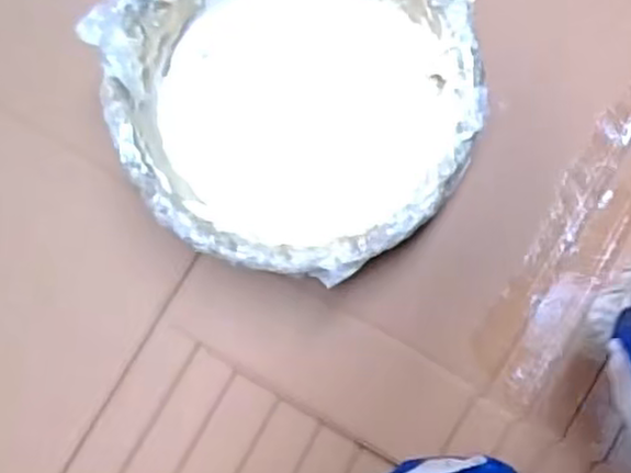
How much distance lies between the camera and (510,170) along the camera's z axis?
0.46 meters

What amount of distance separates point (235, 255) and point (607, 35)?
0.27 m

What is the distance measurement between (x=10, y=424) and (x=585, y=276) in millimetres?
349

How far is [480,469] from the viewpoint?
0.45 metres

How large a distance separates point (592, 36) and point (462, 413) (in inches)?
9.56

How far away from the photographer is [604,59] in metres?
0.47

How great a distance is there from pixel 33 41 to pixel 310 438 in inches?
11.66

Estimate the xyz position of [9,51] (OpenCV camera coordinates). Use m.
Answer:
(-0.185, -0.113, 0.491)

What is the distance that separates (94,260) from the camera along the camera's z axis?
1.570ft

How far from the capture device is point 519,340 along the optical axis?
46.3cm

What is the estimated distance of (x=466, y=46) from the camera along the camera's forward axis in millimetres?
408

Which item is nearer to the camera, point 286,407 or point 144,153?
point 144,153

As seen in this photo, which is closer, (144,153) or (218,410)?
(144,153)

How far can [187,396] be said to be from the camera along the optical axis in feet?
1.54

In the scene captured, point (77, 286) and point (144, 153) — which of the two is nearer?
point (144, 153)

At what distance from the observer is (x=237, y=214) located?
0.45 meters

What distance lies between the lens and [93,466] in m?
0.47

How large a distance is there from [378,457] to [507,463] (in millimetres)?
78

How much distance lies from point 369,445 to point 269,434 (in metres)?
0.06

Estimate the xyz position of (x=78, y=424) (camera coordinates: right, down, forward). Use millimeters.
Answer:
(-136, 109, 465)

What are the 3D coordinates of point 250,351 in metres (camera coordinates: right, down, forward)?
(-0.038, 0.069, 0.470)
